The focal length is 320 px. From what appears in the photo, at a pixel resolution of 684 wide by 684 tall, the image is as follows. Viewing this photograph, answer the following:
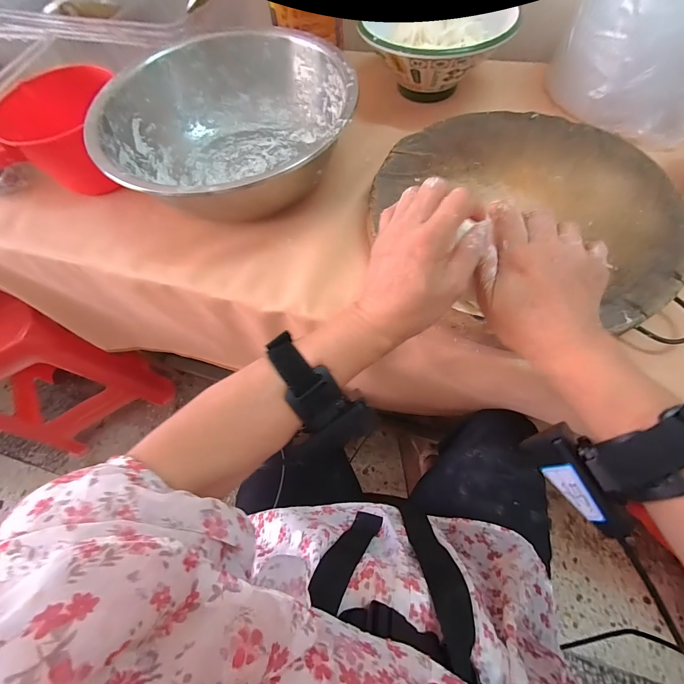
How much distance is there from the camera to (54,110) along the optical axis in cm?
52.2

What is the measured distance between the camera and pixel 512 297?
0.231 m

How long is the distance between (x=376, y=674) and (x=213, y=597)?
0.094 metres

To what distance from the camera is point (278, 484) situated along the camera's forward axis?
0.424m

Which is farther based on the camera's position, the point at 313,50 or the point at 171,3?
the point at 171,3

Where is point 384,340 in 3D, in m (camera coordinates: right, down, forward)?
(0.031, -0.001, 0.231)

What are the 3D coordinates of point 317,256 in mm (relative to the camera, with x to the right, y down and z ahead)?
(-32, -110, 406)

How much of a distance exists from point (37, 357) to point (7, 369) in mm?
58

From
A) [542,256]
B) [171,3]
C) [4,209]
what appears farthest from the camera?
[171,3]

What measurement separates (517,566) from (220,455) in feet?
1.120

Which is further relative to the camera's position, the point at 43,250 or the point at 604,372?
the point at 43,250

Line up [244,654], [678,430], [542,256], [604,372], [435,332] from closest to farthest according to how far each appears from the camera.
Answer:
[244,654]
[678,430]
[604,372]
[542,256]
[435,332]

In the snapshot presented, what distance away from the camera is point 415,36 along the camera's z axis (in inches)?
18.45

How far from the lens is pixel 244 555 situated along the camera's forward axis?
19.5cm

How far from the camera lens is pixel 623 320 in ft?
1.019

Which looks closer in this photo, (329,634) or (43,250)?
(329,634)

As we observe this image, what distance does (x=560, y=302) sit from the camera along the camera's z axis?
8.73 inches

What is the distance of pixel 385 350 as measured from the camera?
9.27 inches

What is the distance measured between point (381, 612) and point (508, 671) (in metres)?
0.107

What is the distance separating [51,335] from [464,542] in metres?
0.946

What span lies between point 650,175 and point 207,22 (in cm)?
74.6

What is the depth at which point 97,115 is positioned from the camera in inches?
15.90

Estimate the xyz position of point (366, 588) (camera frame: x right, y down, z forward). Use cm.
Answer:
(2.0, 19.6, 25.0)
